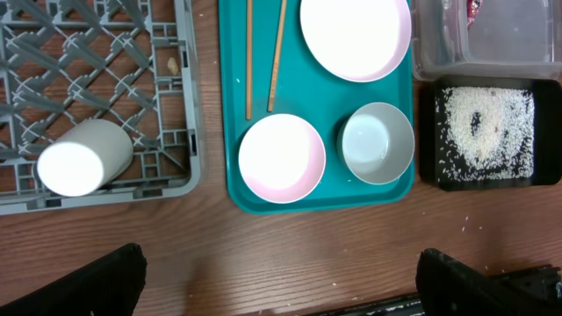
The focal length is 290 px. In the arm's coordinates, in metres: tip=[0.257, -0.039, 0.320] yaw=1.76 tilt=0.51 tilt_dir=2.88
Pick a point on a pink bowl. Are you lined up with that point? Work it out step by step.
Pink bowl: at (282, 156)
Going straight down, the gripper lands at: (227, 181)
Error right in the image ≈ 0.077 m
Error up in the image ≈ 0.035 m
Image right, in the arm's axes = (cos(yaw), sin(yaw)) = (cos(1.76), sin(1.76)) = (-0.188, 0.982)
Image up, in the arm's axes = (-sin(yaw), cos(yaw)) = (-0.982, -0.188)
Move = error right × image right + error up × image up = 0.077 × (-0.188, 0.982) + 0.035 × (-0.982, -0.188) = (-0.049, 0.069) m
Target = tip + move = (0.257, -0.039) + (-0.049, 0.069) = (0.208, 0.030) m
Length of the move = √((-0.049)² + 0.069²) = 0.085 m
Lined up (within 0.02 m)? 0.085 ≥ 0.02, so no
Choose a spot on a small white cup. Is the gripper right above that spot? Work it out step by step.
Small white cup: at (89, 157)
Going straight down, the gripper lands at: (227, 181)
Error right in the image ≈ -0.136 m
Error up in the image ≈ 0.032 m
Image right, in the arm's axes = (cos(yaw), sin(yaw)) = (cos(1.76), sin(1.76)) = (-0.188, 0.982)
Image up, in the arm's axes = (-sin(yaw), cos(yaw)) = (-0.982, -0.188)
Move = error right × image right + error up × image up = -0.136 × (-0.188, 0.982) + 0.032 × (-0.982, -0.188) = (-0.006, -0.140) m
Target = tip + move = (0.257, -0.039) + (-0.006, -0.140) = (0.251, -0.179) m
Length of the move = √((-0.006)² + (-0.140)²) = 0.140 m
Lined up (within 0.02 m)? 0.140 ≥ 0.02, so no
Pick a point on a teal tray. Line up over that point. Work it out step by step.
Teal tray: at (317, 96)
Going straight down, the gripper lands at: (227, 181)
Error right in the image ≈ 0.135 m
Error up in the image ≈ 0.128 m
Image right, in the arm's axes = (cos(yaw), sin(yaw)) = (cos(1.76), sin(1.76)) = (-0.188, 0.982)
Image up, in the arm's axes = (-sin(yaw), cos(yaw)) = (-0.982, -0.188)
Move = error right × image right + error up × image up = 0.135 × (-0.188, 0.982) + 0.128 × (-0.982, -0.188) = (-0.151, 0.109) m
Target = tip + move = (0.257, -0.039) + (-0.151, 0.109) = (0.106, 0.070) m
Length of the move = √((-0.151)² + 0.109²) = 0.186 m
Already lined up (within 0.02 m)? 0.186 ≥ 0.02, so no
